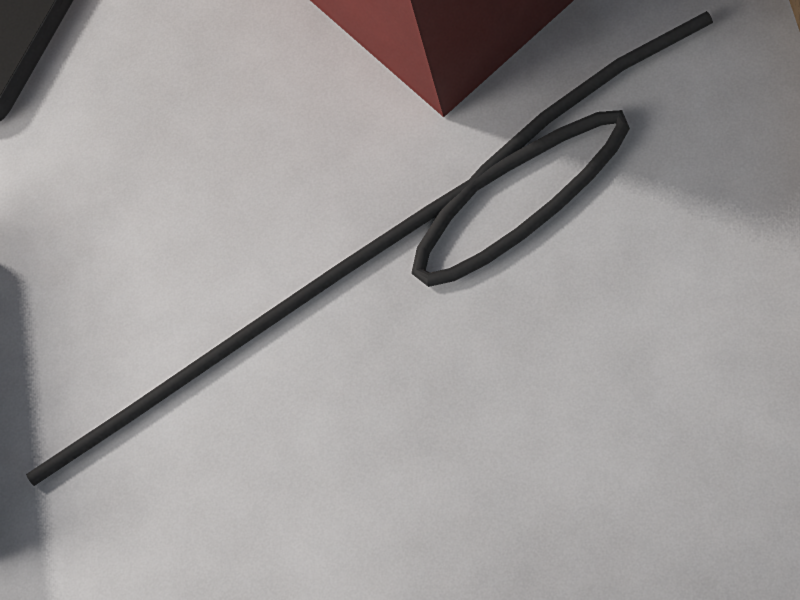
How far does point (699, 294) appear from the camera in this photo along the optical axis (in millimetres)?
470

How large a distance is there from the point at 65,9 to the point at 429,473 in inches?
8.44

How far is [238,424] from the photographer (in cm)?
47.8

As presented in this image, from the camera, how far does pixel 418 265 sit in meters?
0.48

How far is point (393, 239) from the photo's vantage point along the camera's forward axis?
0.49m

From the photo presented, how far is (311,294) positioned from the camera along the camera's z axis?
1.598ft

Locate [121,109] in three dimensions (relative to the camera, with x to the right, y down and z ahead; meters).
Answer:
(-0.094, -0.064, 0.529)

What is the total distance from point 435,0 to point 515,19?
0.162ft

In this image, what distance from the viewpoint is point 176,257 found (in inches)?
19.84

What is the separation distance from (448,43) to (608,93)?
0.06 meters

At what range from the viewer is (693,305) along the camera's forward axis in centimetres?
46.9

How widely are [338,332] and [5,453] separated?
11.0 cm

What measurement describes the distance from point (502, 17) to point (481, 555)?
0.17m

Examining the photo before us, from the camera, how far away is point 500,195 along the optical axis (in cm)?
49.3

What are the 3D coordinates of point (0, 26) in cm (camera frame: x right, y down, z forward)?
(-13.8, -9.5, 54.1)

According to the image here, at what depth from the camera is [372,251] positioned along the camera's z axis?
48.9cm

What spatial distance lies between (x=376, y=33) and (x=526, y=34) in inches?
1.96

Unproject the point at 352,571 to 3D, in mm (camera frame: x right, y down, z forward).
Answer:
(-14, 79, 454)
